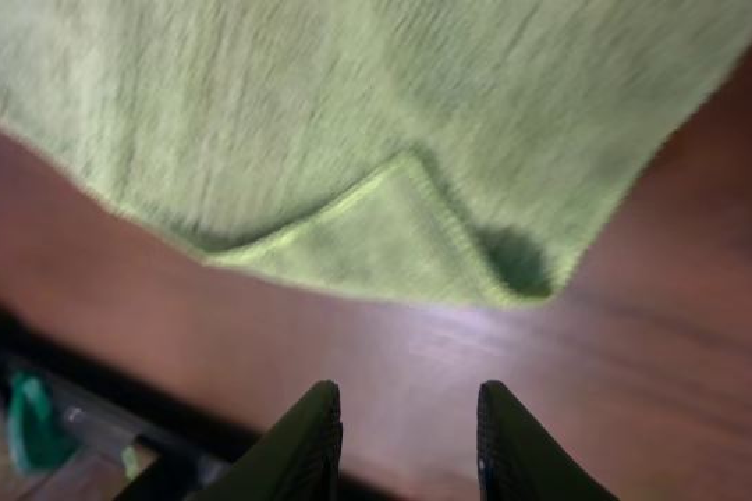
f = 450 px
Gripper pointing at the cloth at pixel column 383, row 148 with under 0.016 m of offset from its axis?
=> no
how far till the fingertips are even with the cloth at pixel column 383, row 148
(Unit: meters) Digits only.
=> 0.077
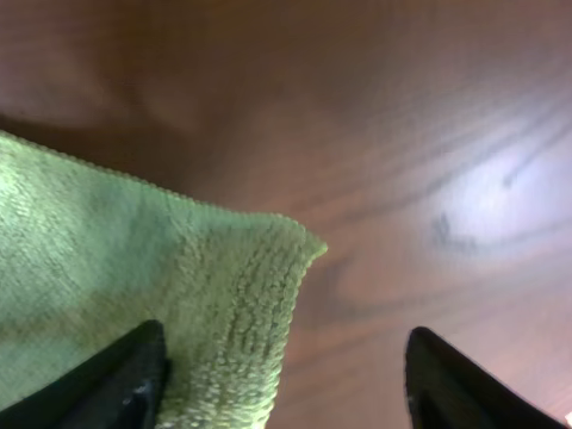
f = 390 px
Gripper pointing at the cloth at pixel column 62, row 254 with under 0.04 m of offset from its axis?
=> no
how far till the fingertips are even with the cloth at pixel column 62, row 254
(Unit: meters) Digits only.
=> 0.042
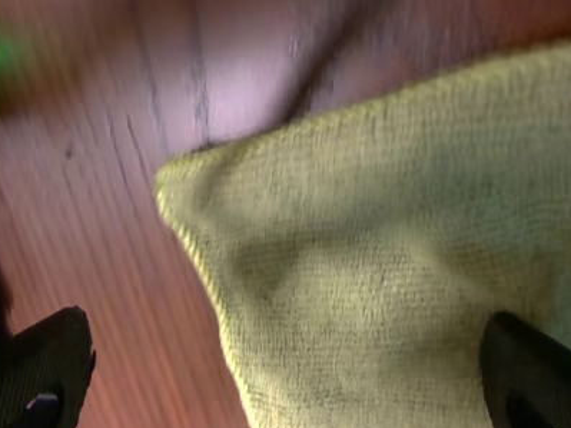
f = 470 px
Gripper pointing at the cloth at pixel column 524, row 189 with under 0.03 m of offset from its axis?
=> no
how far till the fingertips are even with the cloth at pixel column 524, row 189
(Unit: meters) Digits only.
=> 0.005
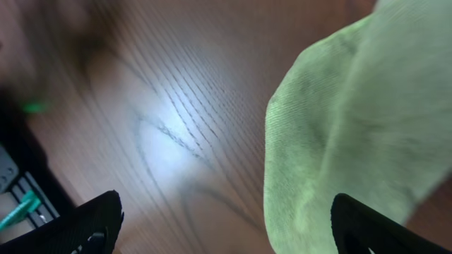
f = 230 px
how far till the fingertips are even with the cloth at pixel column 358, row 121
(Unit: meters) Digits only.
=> 0.112
